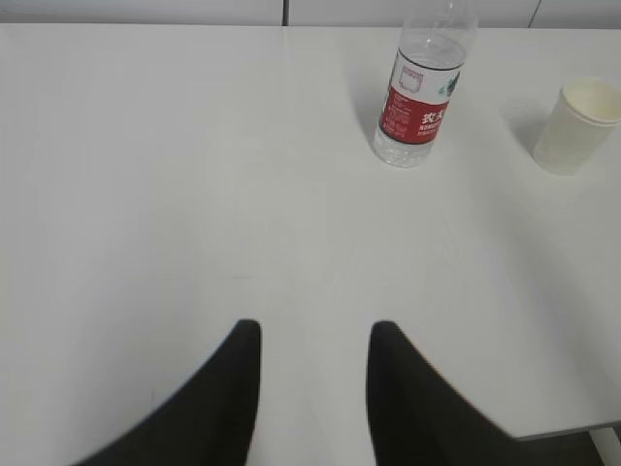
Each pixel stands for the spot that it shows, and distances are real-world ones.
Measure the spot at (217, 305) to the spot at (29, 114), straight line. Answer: The real-world distance between the spot at (217, 305) and the spot at (29, 114) is approximately 309 millimeters.
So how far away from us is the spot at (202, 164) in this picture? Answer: The spot at (202, 164) lies at roughly 477 millimeters from the camera.
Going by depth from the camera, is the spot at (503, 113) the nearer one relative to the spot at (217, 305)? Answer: Nope
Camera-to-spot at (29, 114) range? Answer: From the viewpoint of this photo, the spot at (29, 114) is 502 millimeters away.
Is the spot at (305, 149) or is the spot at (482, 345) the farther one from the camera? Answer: In this photo, of the spot at (305, 149) and the spot at (482, 345), the more distant one is the spot at (305, 149).
